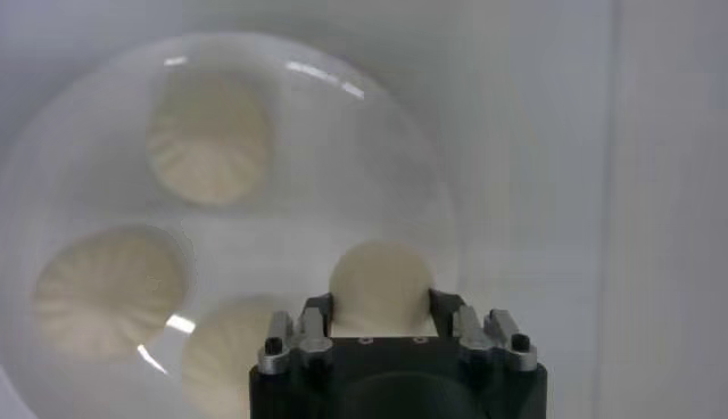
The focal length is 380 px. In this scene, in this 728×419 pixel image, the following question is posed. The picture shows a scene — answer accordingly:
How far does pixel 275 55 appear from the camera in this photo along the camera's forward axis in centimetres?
25.9

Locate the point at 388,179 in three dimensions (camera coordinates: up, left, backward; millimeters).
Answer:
(29, -17, -292)

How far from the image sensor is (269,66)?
261 mm

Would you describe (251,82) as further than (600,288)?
No

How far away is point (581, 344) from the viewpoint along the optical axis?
13.99 inches

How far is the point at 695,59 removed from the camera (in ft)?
1.216

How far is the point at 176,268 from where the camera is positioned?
262mm

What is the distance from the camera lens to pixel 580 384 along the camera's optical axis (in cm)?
35.7

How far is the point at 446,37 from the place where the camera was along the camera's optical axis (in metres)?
0.309

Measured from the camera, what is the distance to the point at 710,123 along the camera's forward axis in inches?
14.93

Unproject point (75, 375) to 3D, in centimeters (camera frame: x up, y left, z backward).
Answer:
(-10.5, 19.4, -24.6)

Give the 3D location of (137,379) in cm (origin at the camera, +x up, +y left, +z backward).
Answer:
(-11.3, 16.0, -25.7)

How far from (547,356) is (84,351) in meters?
0.372

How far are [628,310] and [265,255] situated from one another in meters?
0.351

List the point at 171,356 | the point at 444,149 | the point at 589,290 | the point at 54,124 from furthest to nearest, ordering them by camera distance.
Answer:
the point at 589,290, the point at 444,149, the point at 171,356, the point at 54,124

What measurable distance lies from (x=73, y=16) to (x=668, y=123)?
508 millimetres

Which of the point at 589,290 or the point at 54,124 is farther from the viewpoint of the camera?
the point at 589,290

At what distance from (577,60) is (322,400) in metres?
0.361

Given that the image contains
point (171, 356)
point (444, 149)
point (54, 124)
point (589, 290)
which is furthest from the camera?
point (589, 290)

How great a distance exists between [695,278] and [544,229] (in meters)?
0.193

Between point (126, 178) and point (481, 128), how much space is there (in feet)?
0.898

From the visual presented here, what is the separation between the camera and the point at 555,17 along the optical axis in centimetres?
33.3

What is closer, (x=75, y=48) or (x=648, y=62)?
(x=75, y=48)
